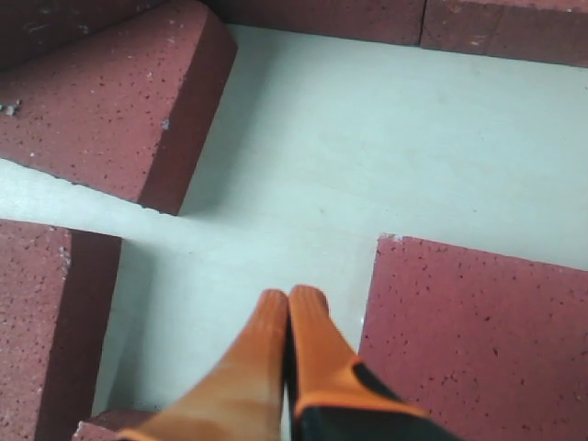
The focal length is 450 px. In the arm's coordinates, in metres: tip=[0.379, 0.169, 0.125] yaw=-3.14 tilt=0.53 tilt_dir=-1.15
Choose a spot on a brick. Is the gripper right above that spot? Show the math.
Brick: at (476, 334)
Going straight down, the gripper lands at: (344, 288)
Offset right in the picture ≈ 0.061 m
Offset up in the picture ≈ -0.015 m
Picture right, in the arm's axes = (cos(yaw), sin(yaw)) = (cos(-3.14), sin(-3.14)) = (-1.000, -0.002)
Picture up, in the arm's axes = (-sin(yaw), cos(yaw)) = (0.002, -1.000)
Move = offset right × picture right + offset up × picture up = 0.061 × (-1.000, -0.002) + (-0.015) × (0.002, -1.000) = (-0.061, 0.015) m
Goal = tip + move = (0.379, 0.169) + (-0.061, 0.015) = (0.318, 0.184) m
Distance to move = √((-0.061)² + 0.015²) = 0.063 m
Lined up (within 0.02 m)? 0.063 ≥ 0.02, so no
